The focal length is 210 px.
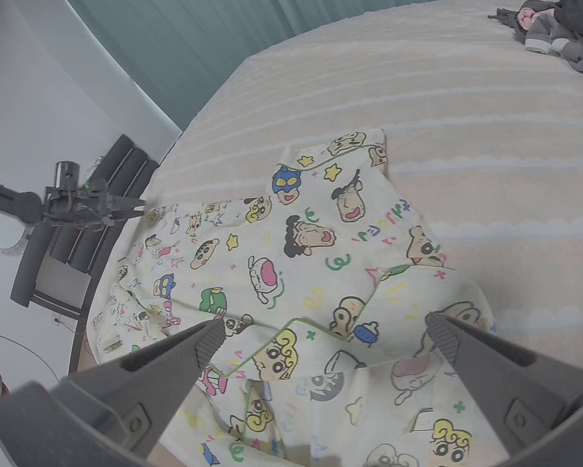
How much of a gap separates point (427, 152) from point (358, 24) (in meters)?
0.787

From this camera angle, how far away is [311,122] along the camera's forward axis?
332 mm

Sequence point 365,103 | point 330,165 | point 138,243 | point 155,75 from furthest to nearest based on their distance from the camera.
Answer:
point 155,75 > point 138,243 > point 365,103 > point 330,165

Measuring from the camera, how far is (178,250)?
338mm

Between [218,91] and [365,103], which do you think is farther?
[218,91]

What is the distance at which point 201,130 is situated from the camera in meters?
0.619

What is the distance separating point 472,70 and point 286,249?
0.416 meters

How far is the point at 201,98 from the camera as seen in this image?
1.707m

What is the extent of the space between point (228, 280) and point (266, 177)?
6.18 inches

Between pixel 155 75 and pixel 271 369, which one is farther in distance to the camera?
pixel 155 75

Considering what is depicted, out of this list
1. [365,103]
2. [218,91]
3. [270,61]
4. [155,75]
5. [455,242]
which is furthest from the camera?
[155,75]

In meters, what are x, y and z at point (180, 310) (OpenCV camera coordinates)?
(-0.151, 0.105, 0.270)

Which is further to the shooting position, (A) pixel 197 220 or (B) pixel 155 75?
(B) pixel 155 75

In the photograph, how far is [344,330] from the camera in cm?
16.0

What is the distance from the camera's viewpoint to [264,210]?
0.886 ft

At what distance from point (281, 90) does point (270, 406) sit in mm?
603

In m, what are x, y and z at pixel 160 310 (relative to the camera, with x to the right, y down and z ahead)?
(-0.196, 0.115, 0.288)

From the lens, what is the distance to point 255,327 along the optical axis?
7.93 inches

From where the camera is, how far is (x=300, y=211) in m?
0.240

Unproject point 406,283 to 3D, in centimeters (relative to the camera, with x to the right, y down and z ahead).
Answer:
(8.8, 4.0, 14.8)

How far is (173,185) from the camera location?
1.640 feet

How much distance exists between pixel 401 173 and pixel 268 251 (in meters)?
0.172

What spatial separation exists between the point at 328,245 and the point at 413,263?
81mm
